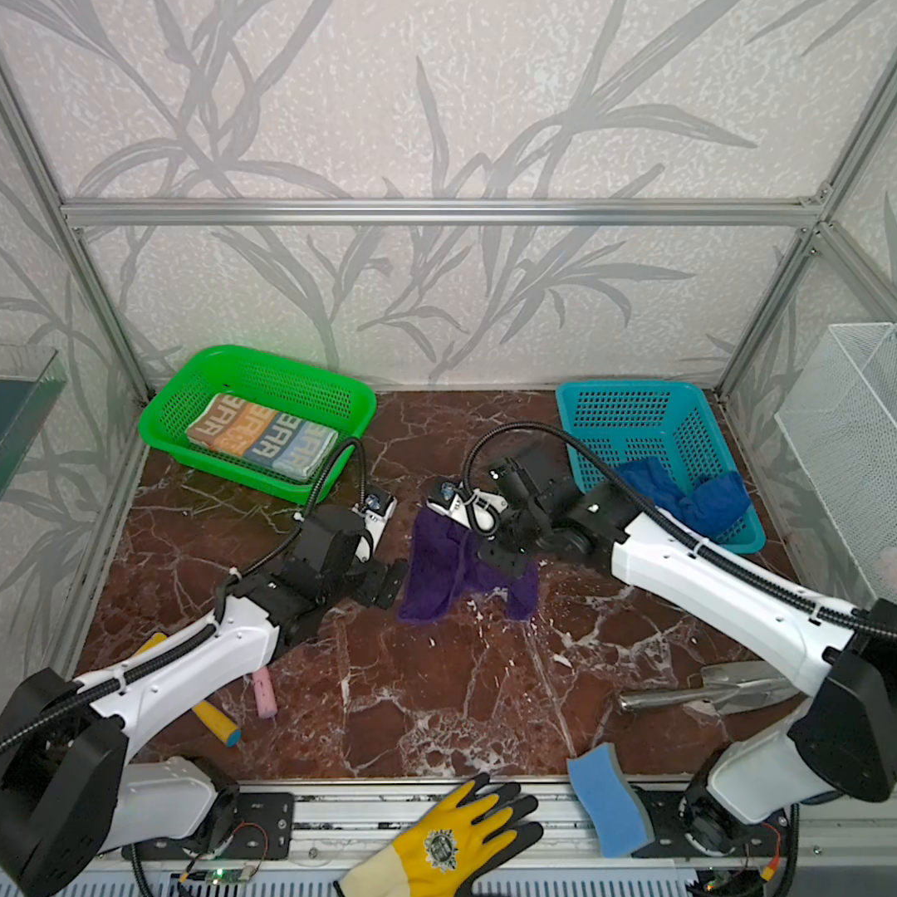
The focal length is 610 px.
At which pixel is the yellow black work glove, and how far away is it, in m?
(433, 874), 0.704 m
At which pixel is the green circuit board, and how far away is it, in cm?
(191, 888), 73.7 cm
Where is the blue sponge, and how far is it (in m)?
(616, 811), 0.731 m
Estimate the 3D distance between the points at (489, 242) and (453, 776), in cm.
81.5
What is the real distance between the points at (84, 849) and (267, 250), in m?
0.87
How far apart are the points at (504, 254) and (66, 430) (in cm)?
80.0
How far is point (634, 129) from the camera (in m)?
0.90
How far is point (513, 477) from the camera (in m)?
0.64
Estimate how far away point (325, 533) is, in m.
0.64
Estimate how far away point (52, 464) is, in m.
0.99
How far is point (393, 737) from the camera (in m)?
0.83
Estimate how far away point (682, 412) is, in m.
1.12
